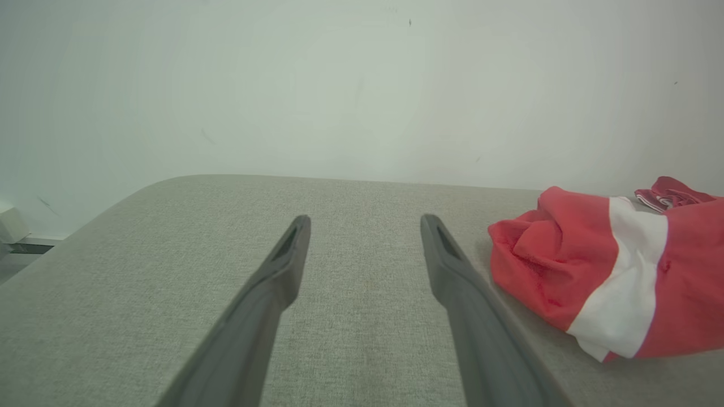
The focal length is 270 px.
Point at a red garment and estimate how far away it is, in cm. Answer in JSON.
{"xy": [612, 269], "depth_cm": 19.4}
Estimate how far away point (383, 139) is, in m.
0.57
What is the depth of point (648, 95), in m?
0.53
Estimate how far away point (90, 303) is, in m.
0.22
